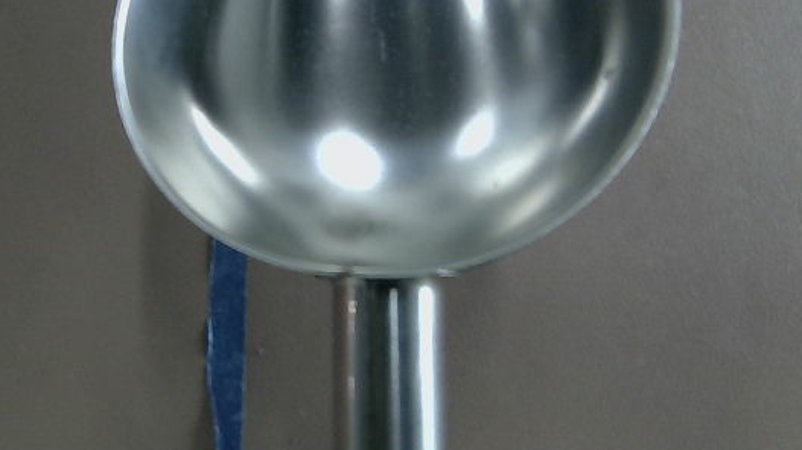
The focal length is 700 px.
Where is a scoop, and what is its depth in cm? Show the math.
Pixel: (391, 29)
Opposite edges: (154, 180), (609, 180)
Apparent size = 609 - 154 = 455 px
Real size ≈ 8.7 cm
Depth = focal length * real size / apparent size = 700 * 8.7 / 455 = 13.4 cm
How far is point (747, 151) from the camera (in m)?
0.190
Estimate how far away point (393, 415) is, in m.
0.109
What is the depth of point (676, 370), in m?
0.189
